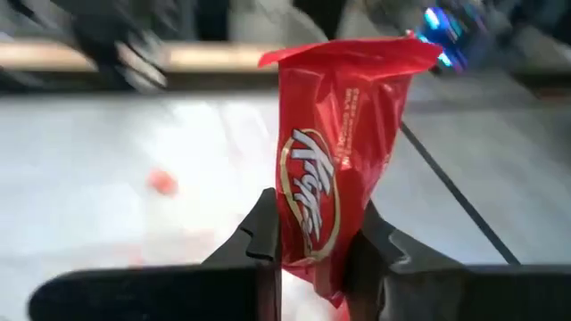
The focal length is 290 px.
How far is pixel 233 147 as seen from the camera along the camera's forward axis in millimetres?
490

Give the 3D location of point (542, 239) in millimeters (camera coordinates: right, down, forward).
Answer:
(1423, 435, 1578)

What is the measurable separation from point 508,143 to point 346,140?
2689 mm

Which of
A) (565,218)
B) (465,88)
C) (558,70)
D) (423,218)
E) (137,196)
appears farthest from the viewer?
(558,70)

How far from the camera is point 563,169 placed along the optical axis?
2.051 m

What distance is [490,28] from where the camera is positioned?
265.6 centimetres

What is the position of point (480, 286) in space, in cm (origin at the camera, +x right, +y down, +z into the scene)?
(2.6, 1.7, 3.8)

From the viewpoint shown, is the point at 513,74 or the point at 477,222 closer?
the point at 477,222

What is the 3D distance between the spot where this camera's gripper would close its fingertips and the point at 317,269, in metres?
0.026

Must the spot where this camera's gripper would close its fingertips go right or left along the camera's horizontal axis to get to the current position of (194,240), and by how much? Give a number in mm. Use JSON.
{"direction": "left", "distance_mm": 125}

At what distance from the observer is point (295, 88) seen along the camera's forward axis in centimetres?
7.9

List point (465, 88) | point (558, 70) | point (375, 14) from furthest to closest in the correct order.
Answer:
point (375, 14) > point (558, 70) > point (465, 88)

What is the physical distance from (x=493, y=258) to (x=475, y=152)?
847mm

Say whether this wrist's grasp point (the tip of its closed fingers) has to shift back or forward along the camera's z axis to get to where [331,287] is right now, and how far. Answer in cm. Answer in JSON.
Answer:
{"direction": "back", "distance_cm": 2.2}

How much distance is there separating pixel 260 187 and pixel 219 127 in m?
0.147

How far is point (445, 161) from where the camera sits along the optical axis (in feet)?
6.196

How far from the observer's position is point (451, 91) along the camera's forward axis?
258.1 cm

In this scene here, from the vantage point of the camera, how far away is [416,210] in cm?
155.2

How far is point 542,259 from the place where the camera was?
1484mm

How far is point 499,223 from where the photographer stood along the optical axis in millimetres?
1602

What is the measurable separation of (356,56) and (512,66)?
154.83 inches

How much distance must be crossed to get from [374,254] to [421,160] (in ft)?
6.482

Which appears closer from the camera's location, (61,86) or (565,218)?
(61,86)

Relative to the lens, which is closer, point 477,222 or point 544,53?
point 477,222

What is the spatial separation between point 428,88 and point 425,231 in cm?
157.4

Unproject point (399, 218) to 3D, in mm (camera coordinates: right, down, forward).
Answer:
(597, 304, 1500)

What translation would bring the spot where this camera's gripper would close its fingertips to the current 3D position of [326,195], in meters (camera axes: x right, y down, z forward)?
(0.001, -0.009, -0.031)
